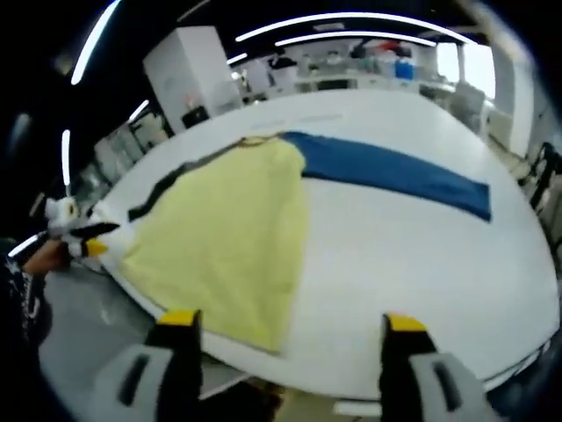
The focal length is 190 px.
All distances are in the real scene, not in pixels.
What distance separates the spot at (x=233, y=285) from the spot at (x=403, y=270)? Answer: about 16.9 centimetres
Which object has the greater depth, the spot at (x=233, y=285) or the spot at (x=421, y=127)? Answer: the spot at (x=421, y=127)
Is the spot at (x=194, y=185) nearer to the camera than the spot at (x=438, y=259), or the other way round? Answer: the spot at (x=438, y=259)
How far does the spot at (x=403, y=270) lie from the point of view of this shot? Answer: about 14.5 centimetres
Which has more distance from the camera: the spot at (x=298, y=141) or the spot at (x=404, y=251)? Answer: the spot at (x=298, y=141)
